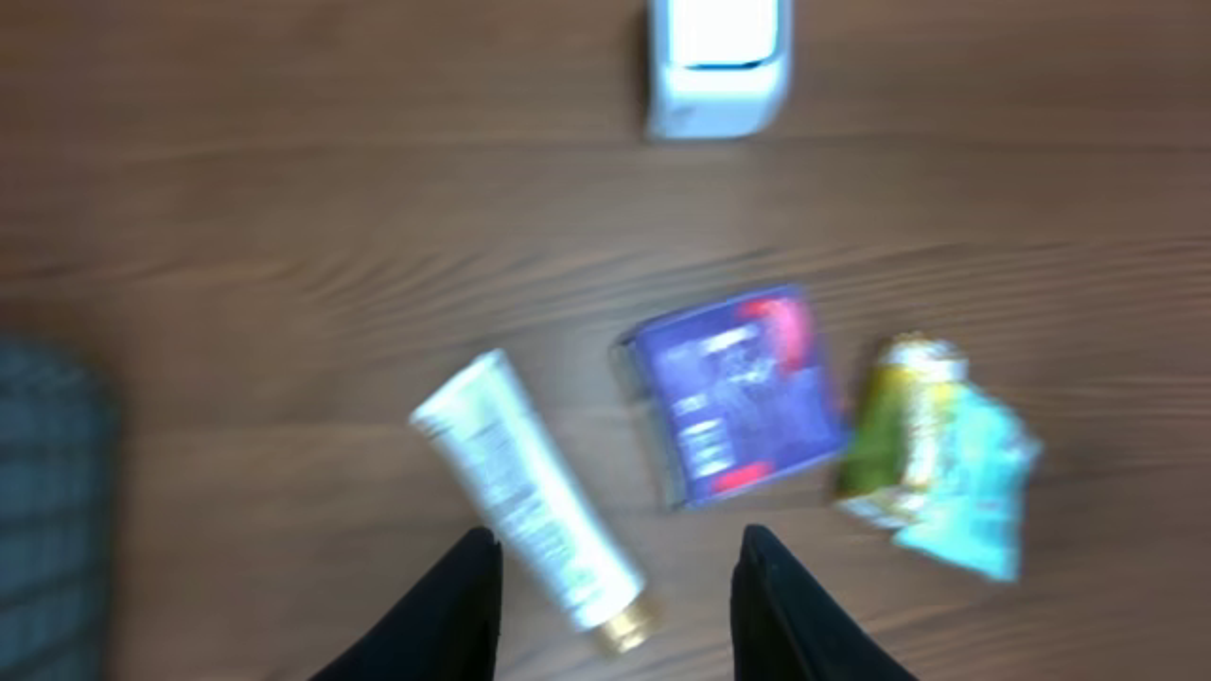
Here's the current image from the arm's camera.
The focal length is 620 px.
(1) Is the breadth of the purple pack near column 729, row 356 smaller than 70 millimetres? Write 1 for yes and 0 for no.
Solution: 0
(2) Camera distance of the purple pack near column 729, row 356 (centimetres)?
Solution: Depth: 41.3 centimetres.
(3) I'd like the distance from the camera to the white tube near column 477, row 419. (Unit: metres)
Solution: About 0.421 metres from the camera.
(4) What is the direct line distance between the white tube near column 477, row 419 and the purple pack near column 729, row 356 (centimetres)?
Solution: Best guess: 17.6 centimetres.
